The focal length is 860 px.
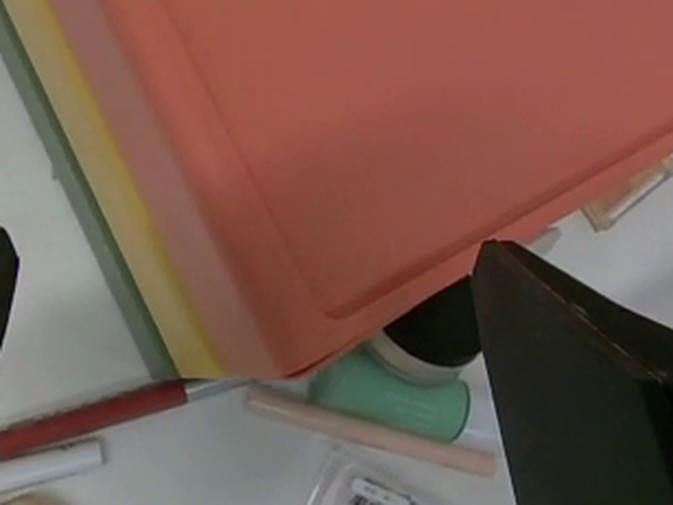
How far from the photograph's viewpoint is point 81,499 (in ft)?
1.260

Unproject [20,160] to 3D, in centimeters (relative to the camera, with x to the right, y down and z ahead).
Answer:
(-15.0, -4.3, 39.5)

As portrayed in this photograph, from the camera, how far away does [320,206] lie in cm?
20.9

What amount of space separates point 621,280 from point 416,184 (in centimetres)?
31.5

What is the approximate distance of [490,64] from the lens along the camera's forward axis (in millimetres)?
231

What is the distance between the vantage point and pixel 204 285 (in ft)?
0.764

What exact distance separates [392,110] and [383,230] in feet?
0.103

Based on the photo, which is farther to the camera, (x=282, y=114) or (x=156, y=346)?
(x=156, y=346)

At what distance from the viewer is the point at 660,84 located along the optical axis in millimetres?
250

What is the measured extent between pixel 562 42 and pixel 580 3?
0.015m

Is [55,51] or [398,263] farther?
[55,51]

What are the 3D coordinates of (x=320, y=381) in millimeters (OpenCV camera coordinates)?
(-8, 60, 415)

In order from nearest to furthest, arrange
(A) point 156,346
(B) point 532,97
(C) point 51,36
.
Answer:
(B) point 532,97 → (C) point 51,36 → (A) point 156,346

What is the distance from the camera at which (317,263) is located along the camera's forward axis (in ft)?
0.679

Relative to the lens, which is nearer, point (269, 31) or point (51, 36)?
point (269, 31)

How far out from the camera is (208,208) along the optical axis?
0.204 metres

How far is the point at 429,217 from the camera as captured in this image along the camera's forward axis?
21.9cm

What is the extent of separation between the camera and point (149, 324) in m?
0.384

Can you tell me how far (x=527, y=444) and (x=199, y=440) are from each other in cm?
30.1

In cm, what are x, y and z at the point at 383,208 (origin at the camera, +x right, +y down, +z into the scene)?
(1.1, -1.1, 21.4)

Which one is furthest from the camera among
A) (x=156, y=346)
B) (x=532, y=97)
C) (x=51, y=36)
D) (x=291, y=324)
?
(x=156, y=346)

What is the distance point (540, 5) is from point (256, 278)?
114 mm

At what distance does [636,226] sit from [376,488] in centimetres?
21.5
